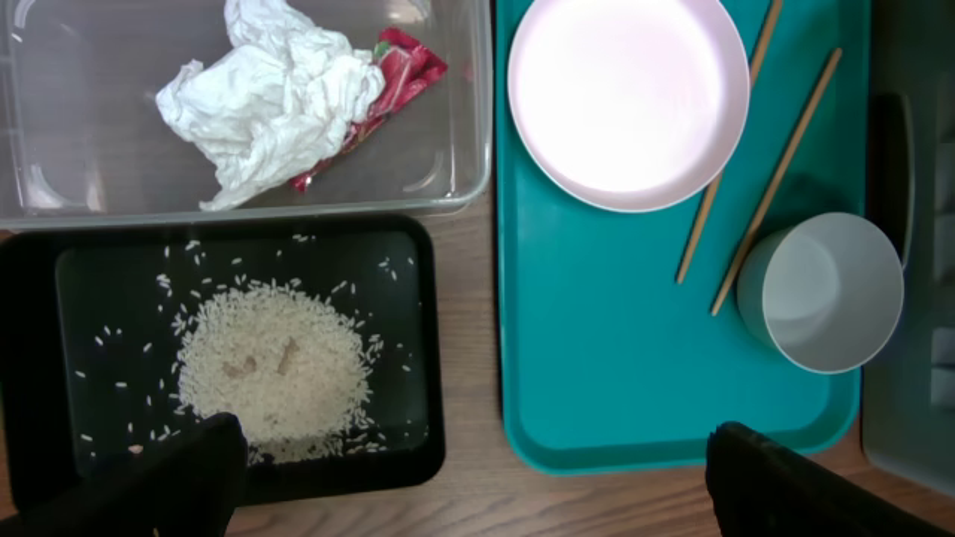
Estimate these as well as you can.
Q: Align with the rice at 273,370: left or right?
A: left
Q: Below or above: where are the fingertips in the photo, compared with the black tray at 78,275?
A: below
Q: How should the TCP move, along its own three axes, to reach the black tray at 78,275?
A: left by 27.6 cm / down by 7.7 cm / forward by 22.4 cm
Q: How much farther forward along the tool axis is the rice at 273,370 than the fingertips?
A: 21.2 cm
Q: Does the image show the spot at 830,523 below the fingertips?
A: yes
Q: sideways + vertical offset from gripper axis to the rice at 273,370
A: left by 14.9 cm / down by 14.8 cm
